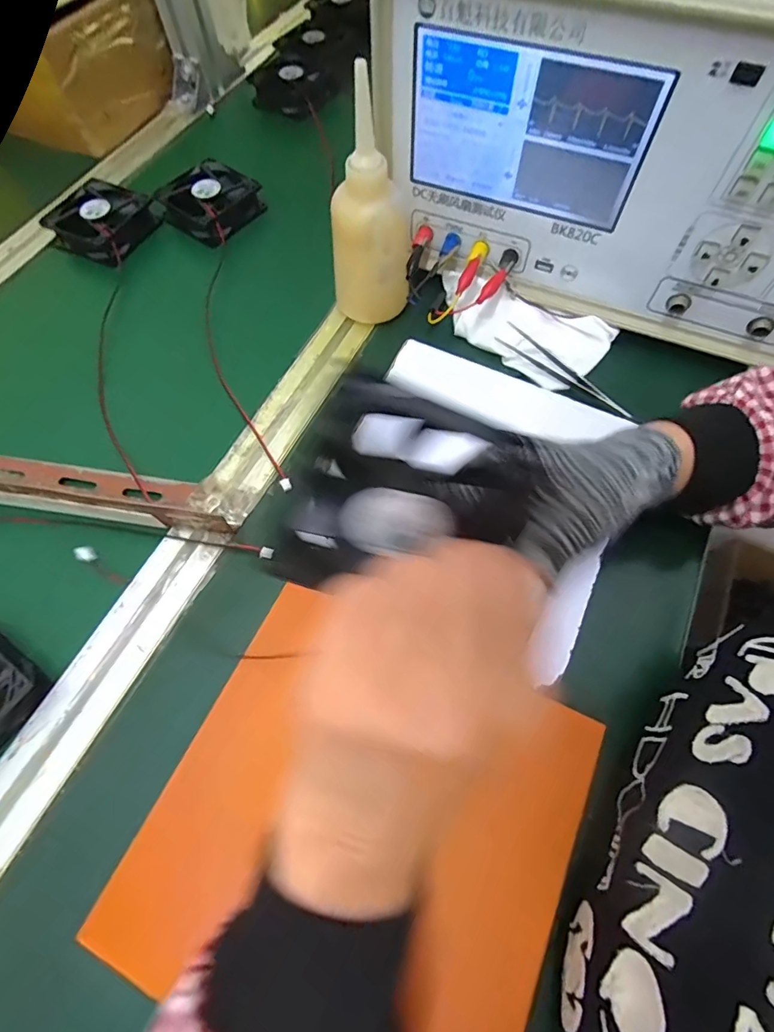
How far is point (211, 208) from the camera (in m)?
0.46
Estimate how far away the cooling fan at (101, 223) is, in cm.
45.8
